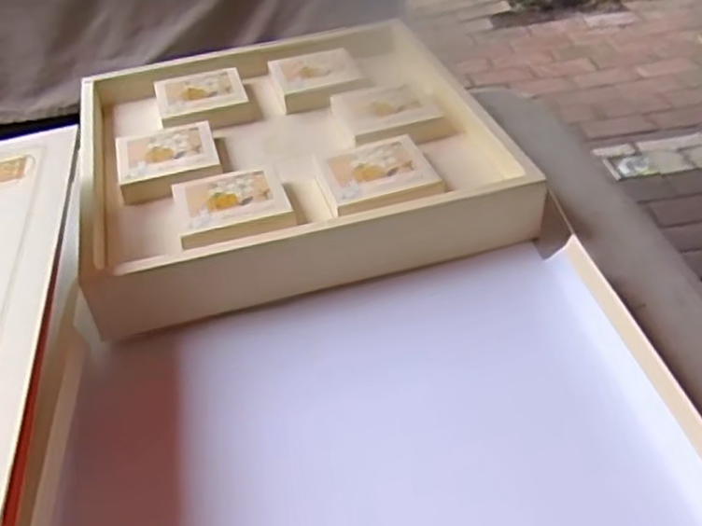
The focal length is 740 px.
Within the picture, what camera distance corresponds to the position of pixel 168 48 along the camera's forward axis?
2138 millimetres

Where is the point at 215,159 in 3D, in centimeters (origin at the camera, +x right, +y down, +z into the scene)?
(-11.7, -8.9, 63.3)

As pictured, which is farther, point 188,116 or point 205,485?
point 188,116

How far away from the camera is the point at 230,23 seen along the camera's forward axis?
222.0 cm

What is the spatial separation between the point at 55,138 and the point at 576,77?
2.335 m

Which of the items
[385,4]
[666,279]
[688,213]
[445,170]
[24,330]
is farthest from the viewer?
[385,4]

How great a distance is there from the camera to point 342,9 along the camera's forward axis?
2351 mm

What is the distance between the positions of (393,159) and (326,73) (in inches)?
8.18

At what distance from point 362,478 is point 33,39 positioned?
2.206 m

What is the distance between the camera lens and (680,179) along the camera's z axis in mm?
2048

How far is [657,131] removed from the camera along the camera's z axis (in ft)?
7.342

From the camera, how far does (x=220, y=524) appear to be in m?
0.433

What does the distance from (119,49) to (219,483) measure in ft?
6.201

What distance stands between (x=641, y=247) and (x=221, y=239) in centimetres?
32.4

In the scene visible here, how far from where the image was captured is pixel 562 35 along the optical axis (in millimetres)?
2752

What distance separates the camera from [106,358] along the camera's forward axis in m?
0.539

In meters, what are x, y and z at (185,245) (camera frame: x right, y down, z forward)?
(-0.122, -0.013, 0.541)

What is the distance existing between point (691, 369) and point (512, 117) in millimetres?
344

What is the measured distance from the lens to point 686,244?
162.9cm

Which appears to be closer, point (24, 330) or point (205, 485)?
point (24, 330)

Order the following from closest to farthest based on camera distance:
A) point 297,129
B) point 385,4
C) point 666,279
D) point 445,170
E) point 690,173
point 666,279 → point 445,170 → point 297,129 → point 690,173 → point 385,4

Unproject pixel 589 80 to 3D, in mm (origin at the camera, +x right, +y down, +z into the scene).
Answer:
(828, -634, 2552)

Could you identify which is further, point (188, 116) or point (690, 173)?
point (690, 173)
